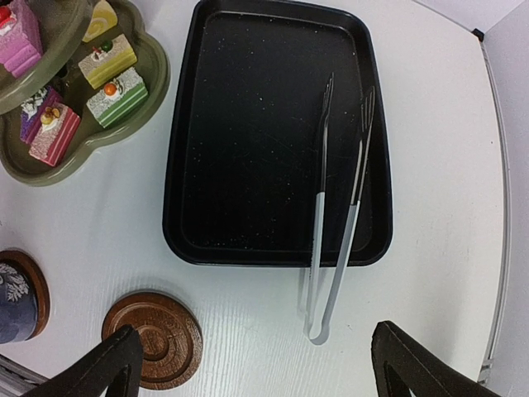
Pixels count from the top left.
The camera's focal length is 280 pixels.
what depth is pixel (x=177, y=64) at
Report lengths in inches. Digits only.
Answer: 12.4
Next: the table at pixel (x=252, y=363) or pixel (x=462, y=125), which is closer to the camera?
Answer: table at pixel (x=252, y=363)
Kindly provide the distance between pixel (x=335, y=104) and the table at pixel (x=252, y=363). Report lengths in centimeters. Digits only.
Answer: 31.6
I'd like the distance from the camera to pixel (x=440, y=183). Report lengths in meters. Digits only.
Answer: 0.334
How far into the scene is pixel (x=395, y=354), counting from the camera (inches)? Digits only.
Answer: 2.9
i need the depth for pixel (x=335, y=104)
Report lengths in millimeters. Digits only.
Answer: 330
